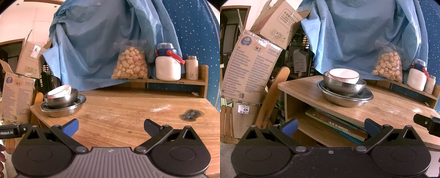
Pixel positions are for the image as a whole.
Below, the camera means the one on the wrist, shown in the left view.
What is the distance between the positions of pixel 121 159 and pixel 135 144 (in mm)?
125

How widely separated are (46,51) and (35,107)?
32.9 centimetres

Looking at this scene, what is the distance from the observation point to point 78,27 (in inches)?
19.28

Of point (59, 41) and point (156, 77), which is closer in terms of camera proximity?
point (156, 77)

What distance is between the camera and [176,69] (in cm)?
32.6

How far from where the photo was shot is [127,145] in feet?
0.507

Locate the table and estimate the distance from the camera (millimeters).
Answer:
[130, 116], 255 millimeters

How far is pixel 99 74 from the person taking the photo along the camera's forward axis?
2.035 feet

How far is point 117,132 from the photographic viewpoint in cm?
19.3

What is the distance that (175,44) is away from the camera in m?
0.347

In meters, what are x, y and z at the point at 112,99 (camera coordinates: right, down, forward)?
(0.006, 0.019, 0.407)

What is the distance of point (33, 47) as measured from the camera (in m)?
0.420

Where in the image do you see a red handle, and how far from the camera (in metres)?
(175, 56), 0.308 metres

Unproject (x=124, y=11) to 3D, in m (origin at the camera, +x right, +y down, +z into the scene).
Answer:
(0.072, -0.464, 0.412)

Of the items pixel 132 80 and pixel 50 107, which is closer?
pixel 50 107

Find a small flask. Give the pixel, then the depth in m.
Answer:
(191, 67), 0.327 m

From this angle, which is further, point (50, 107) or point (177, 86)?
point (177, 86)

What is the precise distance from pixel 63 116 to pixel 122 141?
190 millimetres

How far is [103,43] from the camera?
509mm

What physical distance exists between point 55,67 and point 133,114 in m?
0.466
